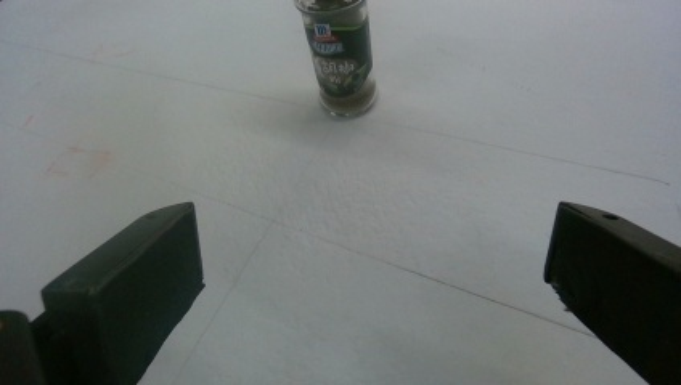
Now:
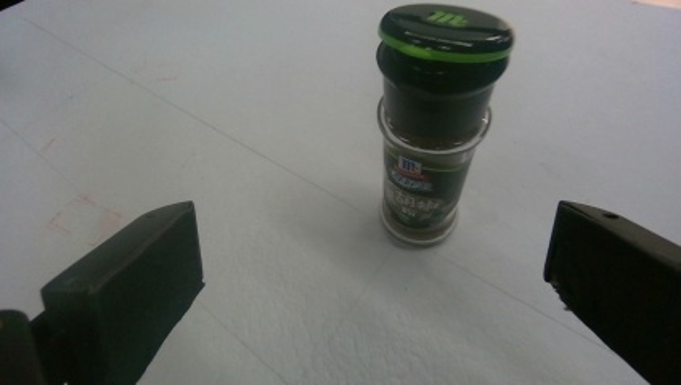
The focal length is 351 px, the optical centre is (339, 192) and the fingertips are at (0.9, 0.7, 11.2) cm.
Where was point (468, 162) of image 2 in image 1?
[366, 21]
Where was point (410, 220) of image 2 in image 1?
[338, 88]
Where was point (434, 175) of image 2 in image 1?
[342, 35]
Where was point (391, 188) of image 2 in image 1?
[318, 63]
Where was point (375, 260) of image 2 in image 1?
[321, 133]
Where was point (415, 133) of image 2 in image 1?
[319, 0]
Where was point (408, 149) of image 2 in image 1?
[318, 15]
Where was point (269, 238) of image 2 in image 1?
[237, 138]
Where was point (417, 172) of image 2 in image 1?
[329, 34]
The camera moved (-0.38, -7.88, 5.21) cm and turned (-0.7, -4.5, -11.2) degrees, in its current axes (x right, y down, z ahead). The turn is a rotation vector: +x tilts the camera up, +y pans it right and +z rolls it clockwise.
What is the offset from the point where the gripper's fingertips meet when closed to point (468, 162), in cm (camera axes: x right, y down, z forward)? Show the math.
In image 1: (366, 21)
Lens distortion: small
Without the rotation = (366, 21) rotated by (0.7, 4.5, 11.2) degrees = (428, 25)
Parallax in y = 25 − 162 = -137 px
Pixels from centre = 25 − 192 = -167 px
Depth = (focal length × move down − pixels from centre × move ahead) / parallax = (351 × (-7.88) − (-167) × 5.21) / (-137) = (-2765.88 − (-870.07)) / (-137) = -1895.81 / (-137) = 13.8 cm
Right of the camera = (x − centre x) × depth / focal length = (468 − 339) × 13.8 / 351 = 5.1 cm
Down from the camera = (y − centre y) × depth / focal length = (162 − 192) × 13.8 / 351 = -1.2 cm
Offset = (right, down, depth) − fingertips = (5.1, -1.2, 13.8) − (0.9, 0.7, 11.2) = (4.2, -1.9, 2.6) cm
Would closing now pinch that exact spot? no
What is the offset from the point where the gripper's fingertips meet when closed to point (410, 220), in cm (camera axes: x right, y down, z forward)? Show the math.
In image 1: (338, 88)
Lens distortion: small
Without the rotation = (338, 88) rotated by (0.7, 4.5, 11.2) degrees = (386, 87)
Parallax in y = 87 − 220 = -133 px
Pixels from centre = 87 − 192 = -105 px
Depth = (focal length × move down − pixels from centre × move ahead) / parallax = (351 × (-7.88) − (-105) × 5.21) / (-133) = (-2765.88 − (-547.05)) / (-133) = -2218.83 / (-133) = 16.7 cm
Right of the camera = (x − centre x) × depth / focal length = (410 − 339) × 16.7 / 351 = 3.4 cm
Down from the camera = (y − centre y) × depth / focal length = (220 − 192) × 16.7 / 351 = 1.3 cm
Offset = (right, down, depth) − fingertips = (3.4, 1.3, 16.7) − (0.9, 0.7, 11.2) = (2.5, 0.6, 5.5) cm
Would closing now pinch that exact spot? no
